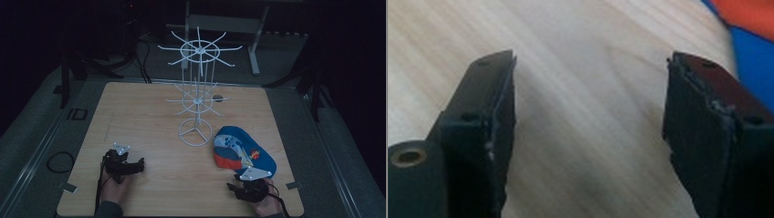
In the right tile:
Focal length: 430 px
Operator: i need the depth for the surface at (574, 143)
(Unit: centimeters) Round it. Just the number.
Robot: 11
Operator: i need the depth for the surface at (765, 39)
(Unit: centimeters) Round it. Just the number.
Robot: 11
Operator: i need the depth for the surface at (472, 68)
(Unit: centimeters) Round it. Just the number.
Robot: 9
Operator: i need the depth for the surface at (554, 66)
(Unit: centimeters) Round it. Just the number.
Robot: 12
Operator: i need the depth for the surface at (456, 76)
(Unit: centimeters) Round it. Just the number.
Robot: 12
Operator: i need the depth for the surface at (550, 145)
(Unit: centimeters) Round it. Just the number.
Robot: 11
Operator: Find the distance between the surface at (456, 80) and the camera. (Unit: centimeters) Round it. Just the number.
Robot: 12
